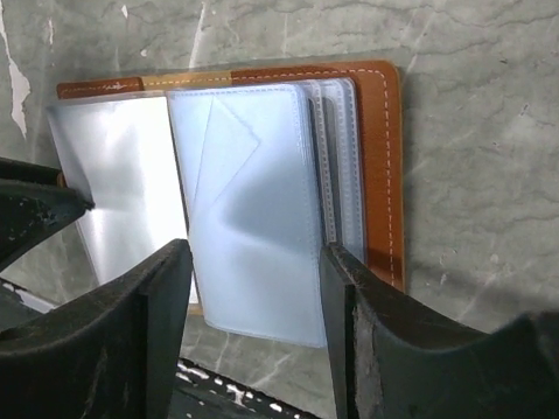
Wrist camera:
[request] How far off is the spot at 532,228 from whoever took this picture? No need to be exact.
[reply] roughly 13 cm
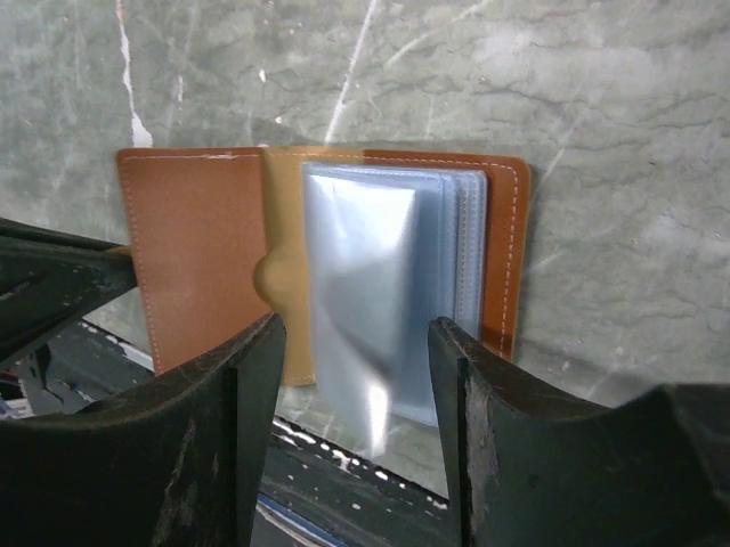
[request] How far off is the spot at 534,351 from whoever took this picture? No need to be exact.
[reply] roughly 15 cm
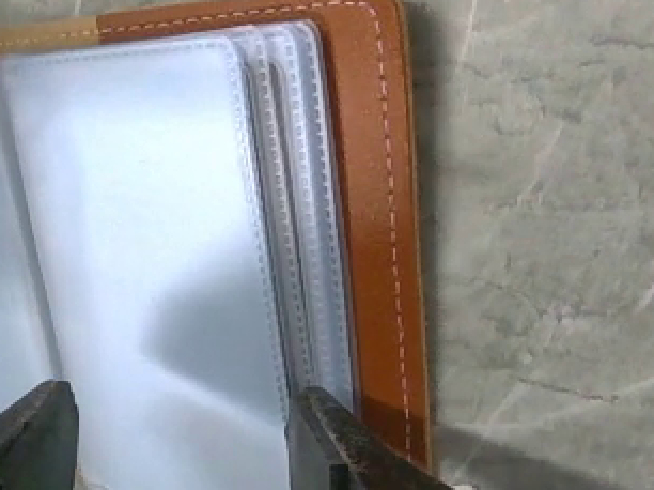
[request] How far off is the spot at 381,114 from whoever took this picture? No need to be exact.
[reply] roughly 14 cm
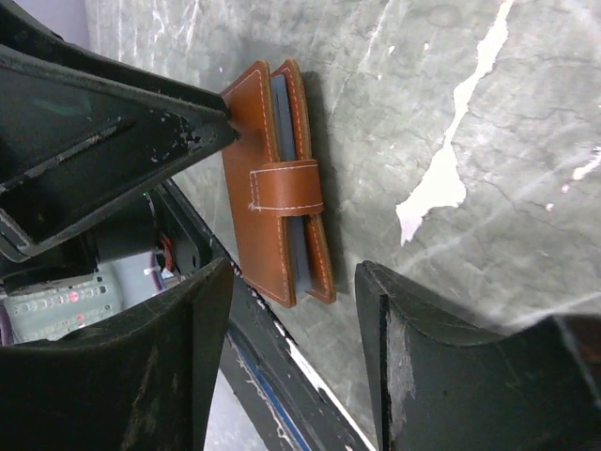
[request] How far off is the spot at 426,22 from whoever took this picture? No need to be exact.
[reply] roughly 11 cm
